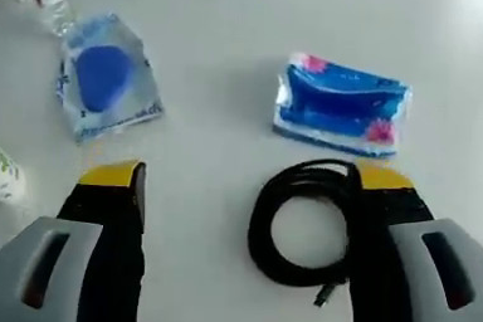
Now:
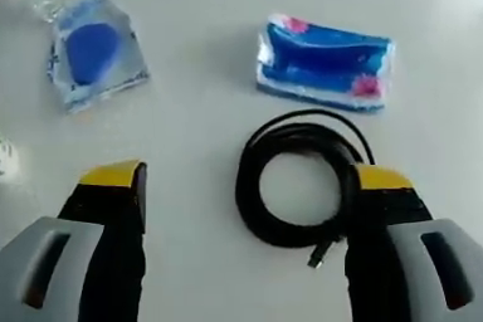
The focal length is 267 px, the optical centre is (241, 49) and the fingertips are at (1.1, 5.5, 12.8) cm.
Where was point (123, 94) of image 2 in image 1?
[136, 129]
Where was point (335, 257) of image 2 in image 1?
[338, 296]
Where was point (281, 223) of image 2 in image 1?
[290, 264]
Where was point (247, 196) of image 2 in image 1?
[259, 238]
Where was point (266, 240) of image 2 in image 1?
[274, 279]
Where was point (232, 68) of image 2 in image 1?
[249, 107]
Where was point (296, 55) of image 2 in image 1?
[313, 98]
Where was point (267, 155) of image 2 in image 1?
[281, 198]
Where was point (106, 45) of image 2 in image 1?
[118, 71]
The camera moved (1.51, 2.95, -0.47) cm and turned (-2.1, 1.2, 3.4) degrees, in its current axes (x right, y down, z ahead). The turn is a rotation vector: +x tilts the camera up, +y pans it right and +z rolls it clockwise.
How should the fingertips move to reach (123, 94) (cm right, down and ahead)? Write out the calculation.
Same point in image 1: (136, 129)
Lens distortion: too large to triangulate
Depth by eye: about 26.4 cm
Right of the camera: about -12.7 cm
Down from the camera: about 4.9 cm
From the fingertips = (right, down, depth) - fingertips = (-12.7, 4.9, 26.4) - (1.1, 5.5, 12.8) = (-13.8, -0.6, 13.6) cm
Is that point where the fingertips would close? no
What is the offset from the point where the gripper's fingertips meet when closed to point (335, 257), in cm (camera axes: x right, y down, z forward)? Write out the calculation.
Same point in image 1: (338, 296)
Lens distortion: too large to triangulate
Depth by eye: about 14.4 cm
Right of the camera: about 7.0 cm
Down from the camera: about 15.4 cm
From the fingertips = (right, down, depth) - fingertips = (7.0, 15.4, 14.4) - (1.1, 5.5, 12.8) = (5.9, 9.9, 1.6) cm
Is that point where the fingertips would close? no
